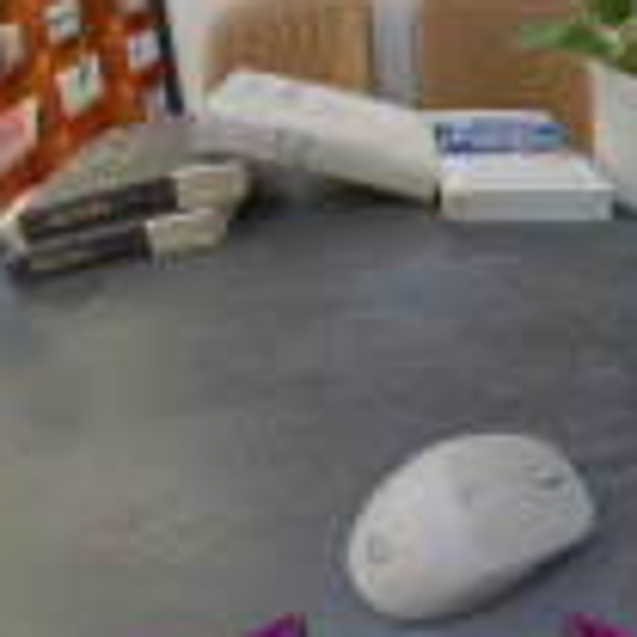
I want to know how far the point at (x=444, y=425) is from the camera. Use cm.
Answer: About 26.5 centimetres.
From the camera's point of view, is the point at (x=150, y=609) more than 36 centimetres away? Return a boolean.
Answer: False
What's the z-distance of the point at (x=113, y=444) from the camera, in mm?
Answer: About 295 millimetres.
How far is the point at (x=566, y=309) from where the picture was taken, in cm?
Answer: About 32.2 centimetres.
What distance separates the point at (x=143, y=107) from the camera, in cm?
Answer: About 328.2 centimetres.
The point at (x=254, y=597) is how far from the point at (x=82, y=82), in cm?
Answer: About 305.0 centimetres.
